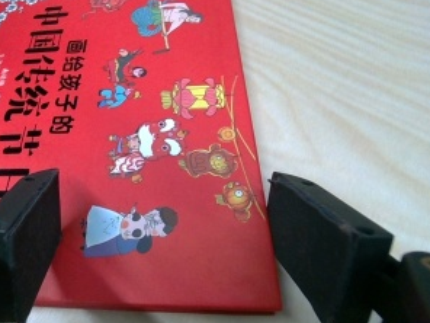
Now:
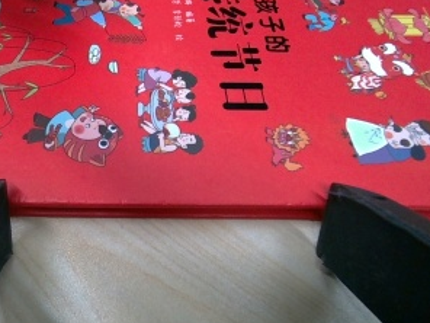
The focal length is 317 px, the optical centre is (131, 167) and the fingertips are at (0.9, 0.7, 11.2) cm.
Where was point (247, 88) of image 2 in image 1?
[14, 174]
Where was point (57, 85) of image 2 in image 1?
out of view
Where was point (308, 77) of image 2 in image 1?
[75, 161]
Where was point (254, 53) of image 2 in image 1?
[37, 135]
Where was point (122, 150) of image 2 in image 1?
out of view
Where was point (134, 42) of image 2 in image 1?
out of view
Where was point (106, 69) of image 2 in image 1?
out of view
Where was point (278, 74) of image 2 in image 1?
[48, 159]
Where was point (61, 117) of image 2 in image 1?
out of view
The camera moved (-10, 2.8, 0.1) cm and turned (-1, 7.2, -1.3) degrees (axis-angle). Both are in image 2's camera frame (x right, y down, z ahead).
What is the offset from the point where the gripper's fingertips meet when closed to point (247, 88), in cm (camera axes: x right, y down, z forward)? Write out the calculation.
Same point in image 1: (14, 174)
Lens distortion: small
With the camera's turn undone = (14, 174) rotated by (1, -7.2, 1.3) degrees = (-34, 165)
Shift in x = -34 - 247 = -281 px
Pixels from centre = -34 - 131 = -165 px
Depth = (focal length * move right - pixels from centre * move ahead) / shift = (317 * (-10) - (-165) * 0.1) / (-281) = (-3170 - (-16.5)) / (-281) = -3153.5 / (-281) = 11.2 cm
Right of the camera = (x - centre x) * depth / focal length = (247 - 131) * 11.2 / 317 = 4.1 cm
Down from the camera = (y - centre y) * depth / focal length = (88 - 167) * 11.2 / 317 = -2.8 cm
Offset = (right, down, depth) - fingertips = (4.1, -2.8, 11.2) - (0.9, 0.7, 11.2) = (3.2, -3.5, 0.0) cm
Between the fingers? no
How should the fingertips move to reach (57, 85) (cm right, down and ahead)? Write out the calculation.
Same point in image 1: out of view, so can't triangulate
Depth by eye ≈ 11.1 cm
Right of the camera = (x - centre x) * depth / focal length = (57 - 131) * 11.1 / 317 = -2.6 cm
Down from the camera = (y - centre y) * depth / focal length = (85 - 167) * 11.1 / 317 = -2.9 cm
Offset = (right, down, depth) - fingertips = (-2.6, -2.9, 11.1) - (0.9, 0.7, 11.2) = (-3.5, -3.6, -0.1) cm
Between the fingers? no
